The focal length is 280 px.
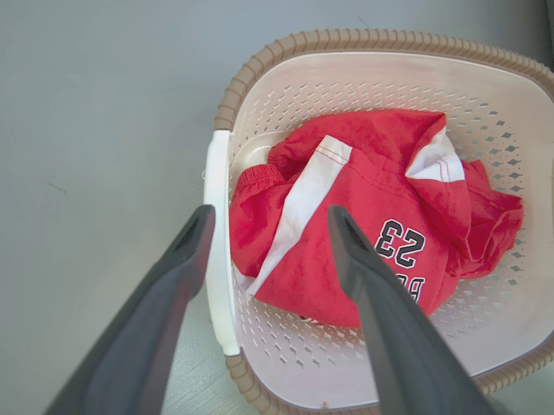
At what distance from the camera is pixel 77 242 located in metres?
0.24

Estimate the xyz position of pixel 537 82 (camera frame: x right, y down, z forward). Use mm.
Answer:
(180, -87, 192)

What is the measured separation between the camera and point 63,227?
24.4 cm

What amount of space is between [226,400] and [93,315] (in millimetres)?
149

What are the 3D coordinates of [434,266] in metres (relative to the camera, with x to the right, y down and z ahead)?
(0.109, 0.041, 0.201)

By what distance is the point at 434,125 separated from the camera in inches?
8.57

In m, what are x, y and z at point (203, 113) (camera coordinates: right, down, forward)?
(-0.072, -0.093, 0.271)

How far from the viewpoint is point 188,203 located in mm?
262

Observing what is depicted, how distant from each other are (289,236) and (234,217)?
0.137 ft

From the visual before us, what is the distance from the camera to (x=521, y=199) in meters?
0.23

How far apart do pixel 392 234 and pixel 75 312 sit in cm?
27.5

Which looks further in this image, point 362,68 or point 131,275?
point 131,275

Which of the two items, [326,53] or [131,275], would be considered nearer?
[326,53]

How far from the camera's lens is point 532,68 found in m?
0.19

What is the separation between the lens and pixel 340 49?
0.520 feet

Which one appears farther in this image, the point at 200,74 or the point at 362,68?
the point at 200,74

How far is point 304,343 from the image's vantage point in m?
0.21

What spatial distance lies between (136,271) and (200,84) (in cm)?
18.9

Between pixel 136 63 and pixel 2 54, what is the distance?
120 mm

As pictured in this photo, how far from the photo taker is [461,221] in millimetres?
194
